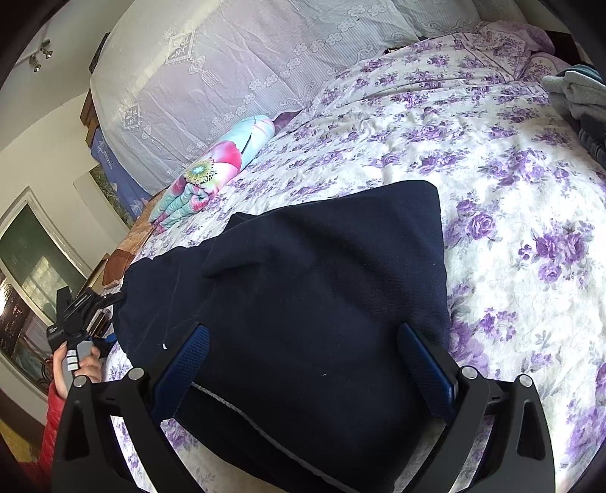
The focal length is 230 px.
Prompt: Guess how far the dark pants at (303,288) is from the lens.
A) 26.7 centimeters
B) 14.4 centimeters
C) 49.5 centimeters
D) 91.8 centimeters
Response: B

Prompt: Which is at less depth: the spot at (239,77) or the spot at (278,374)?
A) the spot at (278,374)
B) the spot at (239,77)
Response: A

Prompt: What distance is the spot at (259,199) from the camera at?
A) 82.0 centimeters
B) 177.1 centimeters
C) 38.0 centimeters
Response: C

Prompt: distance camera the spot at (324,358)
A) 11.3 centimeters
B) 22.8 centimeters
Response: A

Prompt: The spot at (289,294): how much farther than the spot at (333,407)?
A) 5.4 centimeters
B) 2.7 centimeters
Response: A

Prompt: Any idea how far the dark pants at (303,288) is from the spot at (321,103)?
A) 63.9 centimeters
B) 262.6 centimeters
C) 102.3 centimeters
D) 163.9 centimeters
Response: A

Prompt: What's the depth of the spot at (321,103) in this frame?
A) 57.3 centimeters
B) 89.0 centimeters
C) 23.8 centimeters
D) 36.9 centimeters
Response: A

